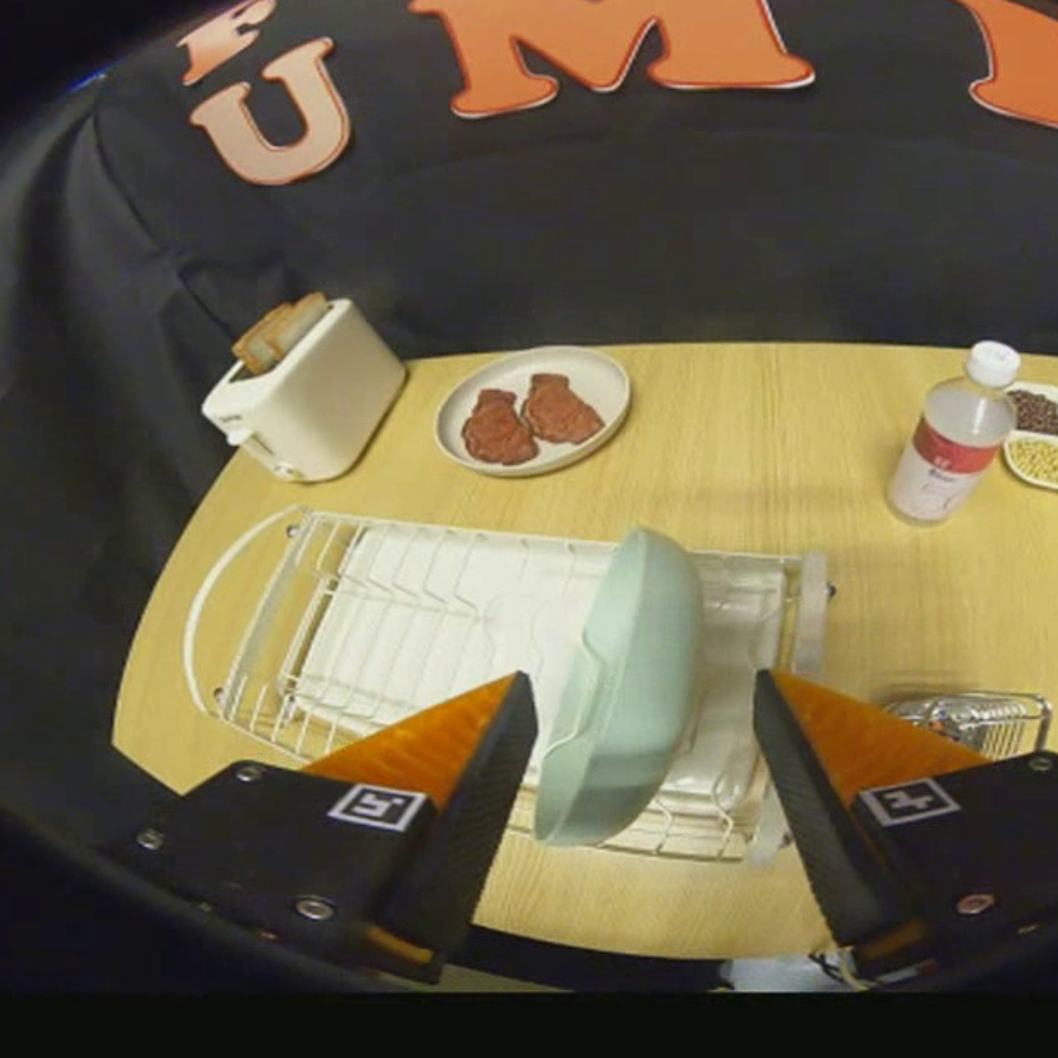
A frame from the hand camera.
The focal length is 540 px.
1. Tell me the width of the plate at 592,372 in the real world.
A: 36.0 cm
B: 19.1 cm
B
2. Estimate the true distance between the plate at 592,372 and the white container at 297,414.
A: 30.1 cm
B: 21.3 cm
A
